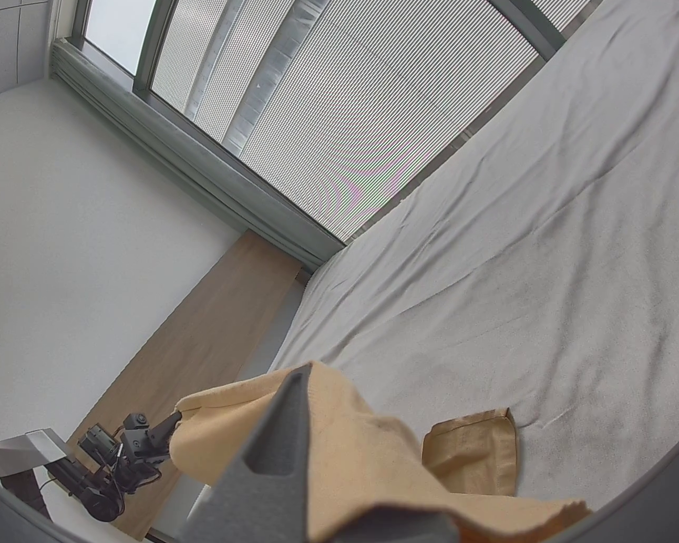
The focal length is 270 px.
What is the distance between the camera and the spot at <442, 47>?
around 33.1 in
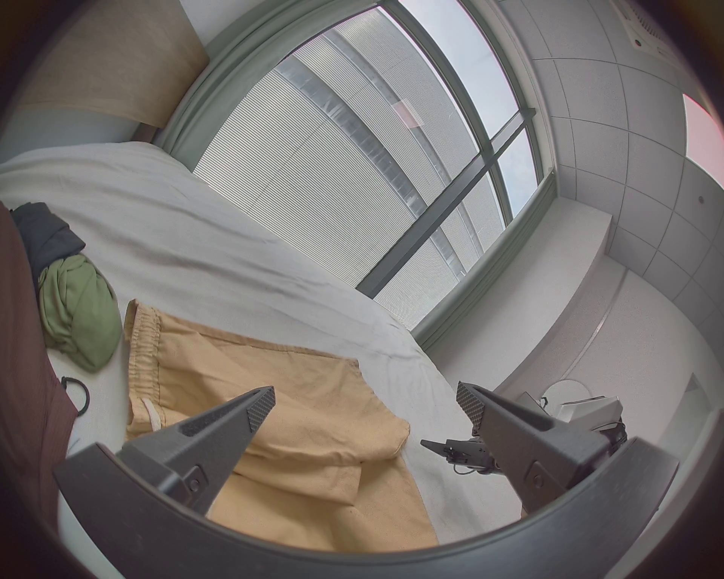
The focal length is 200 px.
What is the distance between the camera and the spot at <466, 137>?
around 48.5 in
